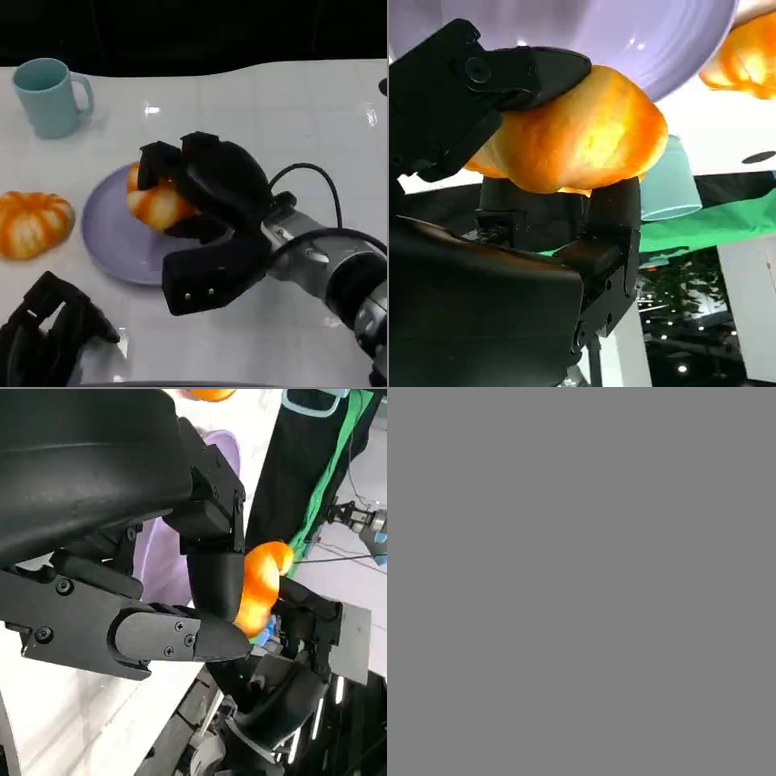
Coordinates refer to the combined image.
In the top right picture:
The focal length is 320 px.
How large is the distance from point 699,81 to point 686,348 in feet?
16.42

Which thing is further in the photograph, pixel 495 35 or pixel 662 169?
pixel 662 169

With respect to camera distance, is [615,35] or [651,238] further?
[651,238]

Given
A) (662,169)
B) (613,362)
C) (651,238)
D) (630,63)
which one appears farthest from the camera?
(613,362)

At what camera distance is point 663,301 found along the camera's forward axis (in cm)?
427.0

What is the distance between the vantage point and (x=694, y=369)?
443.2cm

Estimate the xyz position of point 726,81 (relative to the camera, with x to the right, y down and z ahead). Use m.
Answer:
(0.111, -0.087, 0.241)

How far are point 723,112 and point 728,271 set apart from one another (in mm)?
2609

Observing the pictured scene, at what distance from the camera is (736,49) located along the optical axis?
213 mm

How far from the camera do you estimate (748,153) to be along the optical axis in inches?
20.30

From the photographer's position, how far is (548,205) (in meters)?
0.77

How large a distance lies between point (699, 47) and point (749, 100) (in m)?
0.16

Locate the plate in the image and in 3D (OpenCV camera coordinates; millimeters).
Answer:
[570,28], at (-7, -105, 200)

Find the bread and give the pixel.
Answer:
(578,133)

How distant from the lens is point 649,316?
4282 mm

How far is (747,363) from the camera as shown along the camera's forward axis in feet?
8.18

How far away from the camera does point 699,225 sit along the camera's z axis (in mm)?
843

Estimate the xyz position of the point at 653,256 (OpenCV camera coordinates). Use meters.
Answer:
(0.288, 0.253, 1.270)

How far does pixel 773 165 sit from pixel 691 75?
476 mm
